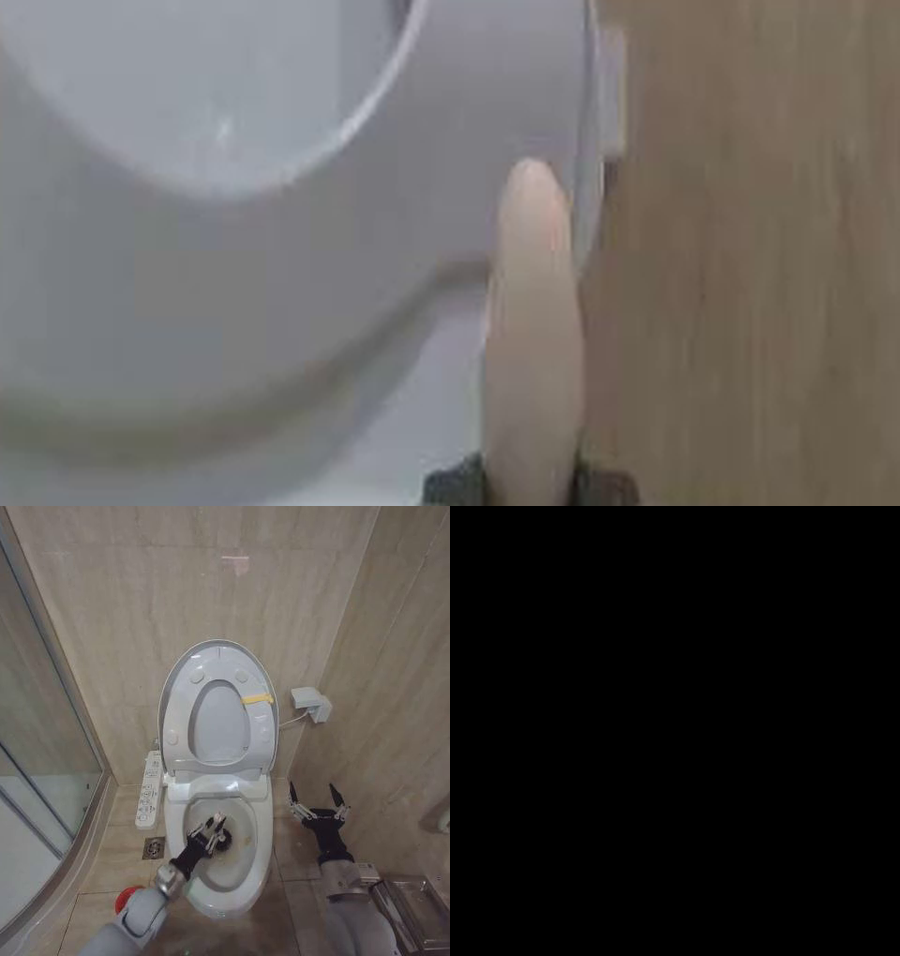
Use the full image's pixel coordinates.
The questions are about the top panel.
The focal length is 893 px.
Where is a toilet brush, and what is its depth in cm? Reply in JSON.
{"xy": [530, 375], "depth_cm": 17.7}
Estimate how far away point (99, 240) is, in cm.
29.8
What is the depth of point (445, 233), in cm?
38.6
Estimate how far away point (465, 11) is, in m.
0.39
